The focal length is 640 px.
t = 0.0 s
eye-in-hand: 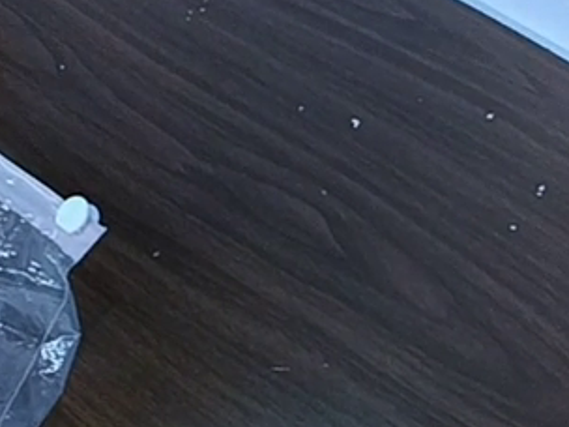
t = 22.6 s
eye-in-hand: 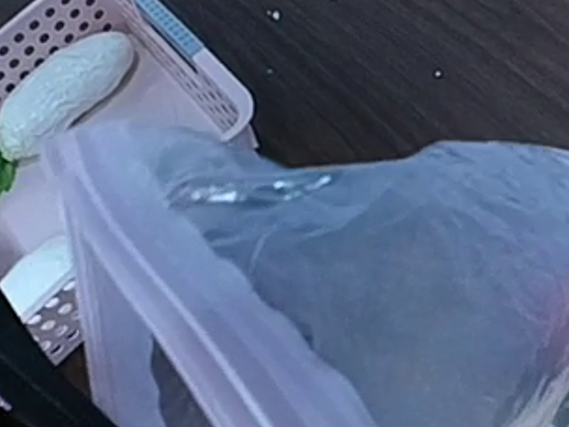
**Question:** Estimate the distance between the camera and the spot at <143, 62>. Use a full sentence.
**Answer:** The image puts the spot at <143, 62> at a depth of 487mm.

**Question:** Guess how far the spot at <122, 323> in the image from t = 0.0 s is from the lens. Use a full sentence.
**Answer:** The image puts the spot at <122, 323> in the image from t = 0.0 s at a depth of 278mm.

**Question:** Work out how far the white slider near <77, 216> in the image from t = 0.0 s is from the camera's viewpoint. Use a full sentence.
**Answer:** The white slider near <77, 216> in the image from t = 0.0 s sits 236mm from the camera.

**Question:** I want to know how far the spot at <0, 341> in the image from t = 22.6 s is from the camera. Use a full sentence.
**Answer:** The image puts the spot at <0, 341> in the image from t = 22.6 s at a depth of 110mm.

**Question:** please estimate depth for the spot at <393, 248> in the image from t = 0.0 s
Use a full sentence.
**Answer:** Along the camera's viewing axis, the spot at <393, 248> in the image from t = 0.0 s is 310mm out.

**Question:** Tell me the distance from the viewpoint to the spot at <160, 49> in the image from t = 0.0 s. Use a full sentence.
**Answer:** The range from the camera to the spot at <160, 49> in the image from t = 0.0 s is 380mm.

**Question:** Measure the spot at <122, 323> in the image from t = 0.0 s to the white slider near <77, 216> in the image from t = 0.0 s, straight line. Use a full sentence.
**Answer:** Taking depth into account, the spot at <122, 323> in the image from t = 0.0 s and the white slider near <77, 216> in the image from t = 0.0 s are 64mm apart.

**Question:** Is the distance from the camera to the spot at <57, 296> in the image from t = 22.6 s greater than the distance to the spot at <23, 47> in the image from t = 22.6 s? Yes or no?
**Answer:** no

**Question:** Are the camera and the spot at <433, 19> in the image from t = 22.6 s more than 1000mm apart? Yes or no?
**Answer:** no

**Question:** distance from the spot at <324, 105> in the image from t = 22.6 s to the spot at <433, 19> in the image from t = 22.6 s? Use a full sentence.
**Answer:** distance from the spot at <324, 105> in the image from t = 22.6 s to the spot at <433, 19> in the image from t = 22.6 s is roughly 109mm

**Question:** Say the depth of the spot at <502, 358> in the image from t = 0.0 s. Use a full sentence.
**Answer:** By my estimate, the spot at <502, 358> in the image from t = 0.0 s is 279mm from the camera.

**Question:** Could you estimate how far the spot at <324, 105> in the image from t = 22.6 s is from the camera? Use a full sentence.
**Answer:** The spot at <324, 105> in the image from t = 22.6 s lies at roughly 442mm from the camera.

